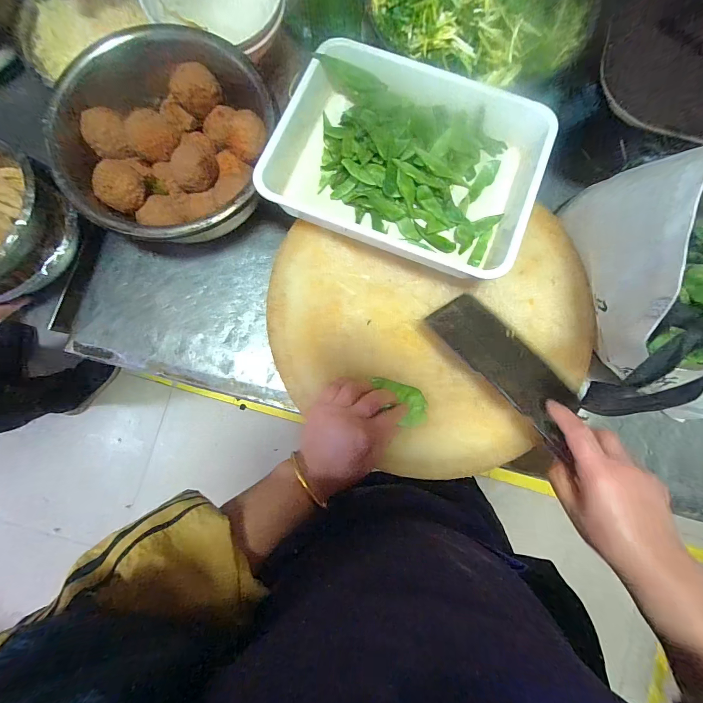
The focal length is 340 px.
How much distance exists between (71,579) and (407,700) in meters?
0.266

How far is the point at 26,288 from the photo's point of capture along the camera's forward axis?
430 millimetres

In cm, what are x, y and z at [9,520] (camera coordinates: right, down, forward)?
(-126.2, 62.5, 126.5)

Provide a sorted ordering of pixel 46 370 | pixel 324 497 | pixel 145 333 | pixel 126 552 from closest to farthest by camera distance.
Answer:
pixel 126 552
pixel 324 497
pixel 145 333
pixel 46 370

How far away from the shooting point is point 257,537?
31.2 centimetres

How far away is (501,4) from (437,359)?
1.449ft

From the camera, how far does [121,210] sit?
1.444ft

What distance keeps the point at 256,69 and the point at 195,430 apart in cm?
114.3

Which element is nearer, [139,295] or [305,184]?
[305,184]

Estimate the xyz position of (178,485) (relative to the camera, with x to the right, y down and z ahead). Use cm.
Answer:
(-62.4, 48.3, 123.5)

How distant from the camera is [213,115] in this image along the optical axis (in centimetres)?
47.4

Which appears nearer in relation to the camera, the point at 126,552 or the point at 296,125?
the point at 126,552

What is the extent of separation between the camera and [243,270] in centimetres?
50.2

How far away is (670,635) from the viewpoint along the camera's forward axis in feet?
0.839

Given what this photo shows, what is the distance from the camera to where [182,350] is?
0.485m

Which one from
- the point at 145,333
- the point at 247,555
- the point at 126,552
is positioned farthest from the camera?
the point at 145,333

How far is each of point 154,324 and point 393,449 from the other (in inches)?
14.74

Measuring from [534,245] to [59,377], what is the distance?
1391 millimetres

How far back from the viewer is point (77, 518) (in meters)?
1.215

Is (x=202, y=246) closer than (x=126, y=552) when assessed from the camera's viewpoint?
No

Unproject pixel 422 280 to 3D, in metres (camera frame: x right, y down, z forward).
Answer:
(0.095, -0.095, 0.455)

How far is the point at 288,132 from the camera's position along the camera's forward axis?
1.379 feet

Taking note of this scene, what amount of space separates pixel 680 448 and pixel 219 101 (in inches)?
31.77
